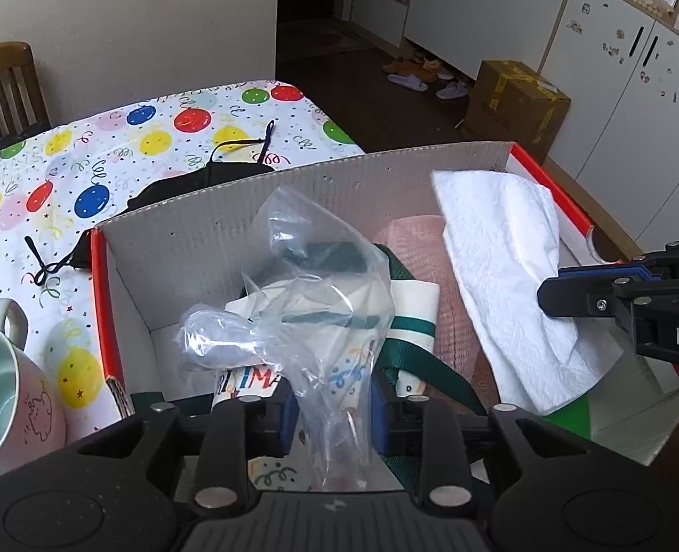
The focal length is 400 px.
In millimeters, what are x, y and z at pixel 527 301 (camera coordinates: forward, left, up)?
(166, -85, -11)

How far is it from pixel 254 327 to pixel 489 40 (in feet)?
6.674

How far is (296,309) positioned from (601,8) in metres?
1.753

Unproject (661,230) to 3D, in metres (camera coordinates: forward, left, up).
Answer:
(1.219, -1.300, 0.191)

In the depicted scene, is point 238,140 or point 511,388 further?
point 238,140

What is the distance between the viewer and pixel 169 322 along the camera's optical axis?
0.250m

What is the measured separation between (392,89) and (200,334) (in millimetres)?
2120

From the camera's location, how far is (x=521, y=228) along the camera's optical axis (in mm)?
181

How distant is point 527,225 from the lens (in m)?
0.181

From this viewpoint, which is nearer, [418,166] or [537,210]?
[537,210]

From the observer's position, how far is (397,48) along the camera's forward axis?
7.266 feet

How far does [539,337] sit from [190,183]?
29.9 centimetres

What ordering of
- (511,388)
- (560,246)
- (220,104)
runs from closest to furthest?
(511,388) → (560,246) → (220,104)

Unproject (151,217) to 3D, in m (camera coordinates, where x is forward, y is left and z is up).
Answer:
(0.181, 0.093, 0.029)

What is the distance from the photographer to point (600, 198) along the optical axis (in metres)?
1.449

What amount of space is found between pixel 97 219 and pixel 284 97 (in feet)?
0.855

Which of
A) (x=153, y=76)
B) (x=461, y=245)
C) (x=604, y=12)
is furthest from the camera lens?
(x=604, y=12)

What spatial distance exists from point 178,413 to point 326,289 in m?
0.076

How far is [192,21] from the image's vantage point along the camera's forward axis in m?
0.897

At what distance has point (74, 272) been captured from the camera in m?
0.270

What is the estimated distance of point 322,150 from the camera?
15.25 inches

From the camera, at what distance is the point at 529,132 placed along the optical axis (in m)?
1.419

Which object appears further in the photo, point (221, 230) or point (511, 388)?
point (221, 230)
